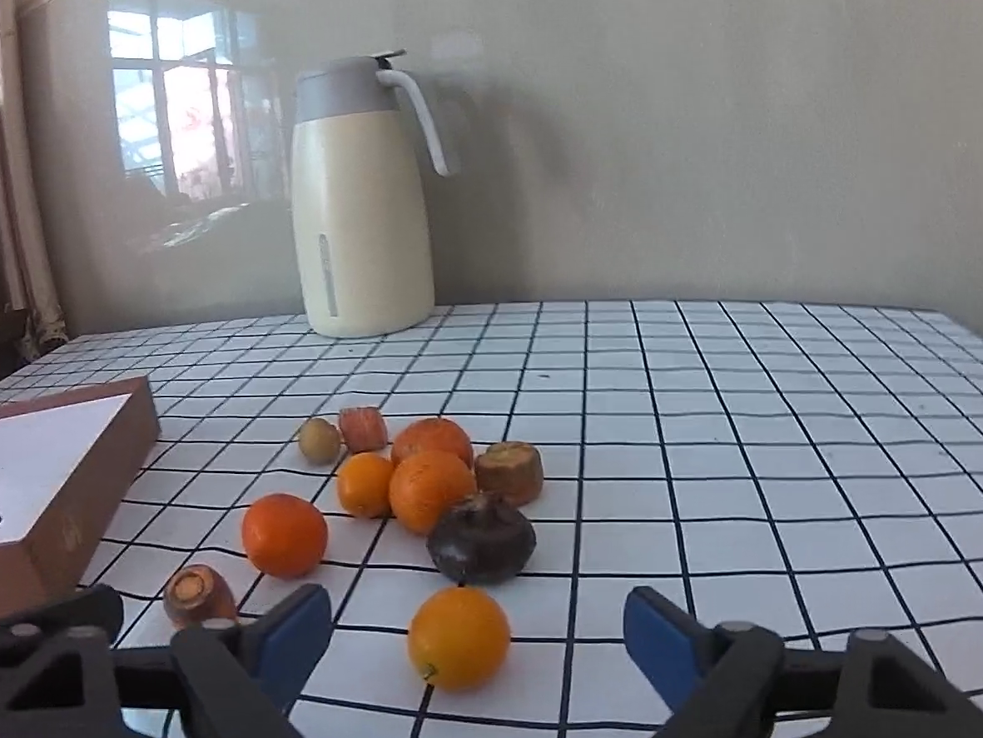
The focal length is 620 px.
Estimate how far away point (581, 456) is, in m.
0.356
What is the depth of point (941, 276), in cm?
57.5
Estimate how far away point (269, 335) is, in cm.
64.1
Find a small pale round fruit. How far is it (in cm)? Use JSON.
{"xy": [320, 441], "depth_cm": 36.1}
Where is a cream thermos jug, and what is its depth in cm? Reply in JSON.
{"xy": [357, 201], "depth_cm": 53.5}
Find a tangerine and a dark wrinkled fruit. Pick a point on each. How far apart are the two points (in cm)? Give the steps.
Tangerine: pixel (283, 531), depth ≈ 26.1 cm
Dark wrinkled fruit: pixel (482, 539), depth ≈ 25.4 cm
Offset across the image ≈ 8.7 cm
Depth offset = 26.1 - 25.4 = 0.7 cm
Straight-line distance = sqrt(offset across the image^2 + depth offset^2) = sqrt(8.7^2 + 0.7^2) = 8.7 cm
